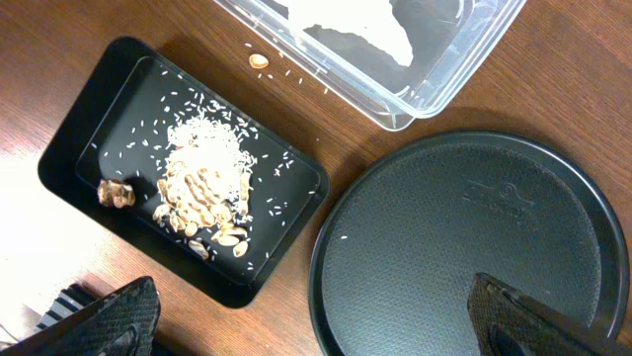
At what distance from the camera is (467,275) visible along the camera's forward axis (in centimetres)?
38.5

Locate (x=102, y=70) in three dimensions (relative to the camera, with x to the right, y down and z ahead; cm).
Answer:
(-22.4, -11.2, 33.0)

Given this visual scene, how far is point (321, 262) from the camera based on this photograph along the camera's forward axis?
1.251 ft

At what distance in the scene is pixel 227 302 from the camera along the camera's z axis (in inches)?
14.08

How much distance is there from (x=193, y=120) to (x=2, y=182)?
0.797ft

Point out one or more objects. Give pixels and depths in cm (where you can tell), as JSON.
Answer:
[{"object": "small black tray", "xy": [69, 158], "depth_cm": 36.2}, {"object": "large round black tray", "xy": [464, 237], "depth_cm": 38.1}, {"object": "clear tub", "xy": [434, 94]}]

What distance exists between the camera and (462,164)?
371mm

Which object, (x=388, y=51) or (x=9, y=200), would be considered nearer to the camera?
(x=388, y=51)

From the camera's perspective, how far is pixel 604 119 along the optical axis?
37.0cm

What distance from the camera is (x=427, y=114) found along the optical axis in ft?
0.869

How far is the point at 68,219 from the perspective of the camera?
0.382 metres

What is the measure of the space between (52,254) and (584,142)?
0.650m

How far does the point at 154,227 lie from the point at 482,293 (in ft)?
1.241

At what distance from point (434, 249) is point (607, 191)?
21.7 cm

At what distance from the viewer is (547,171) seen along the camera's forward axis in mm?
369

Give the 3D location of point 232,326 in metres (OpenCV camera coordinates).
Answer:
(-0.105, 0.183, 0.395)

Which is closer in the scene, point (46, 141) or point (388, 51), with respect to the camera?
point (388, 51)
